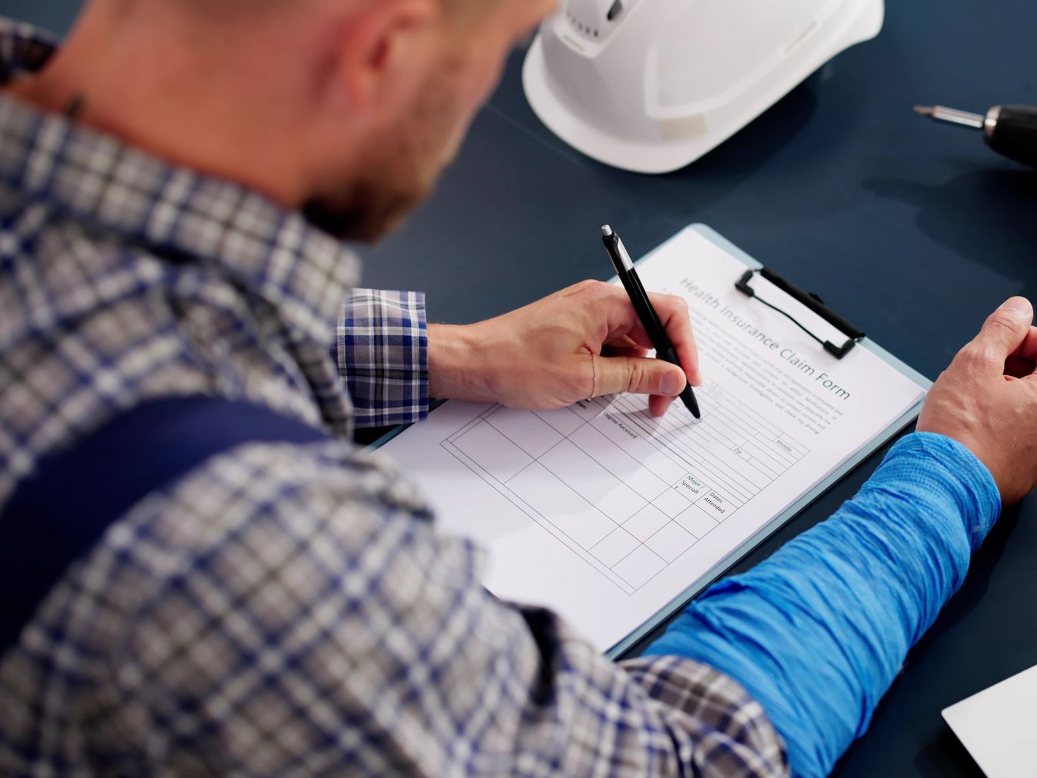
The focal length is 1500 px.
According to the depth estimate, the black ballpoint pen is 1000 mm from the camera.
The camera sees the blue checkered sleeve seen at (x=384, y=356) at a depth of 975 mm.
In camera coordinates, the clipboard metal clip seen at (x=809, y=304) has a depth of 1069 mm.
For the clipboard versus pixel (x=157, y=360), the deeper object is the clipboard.
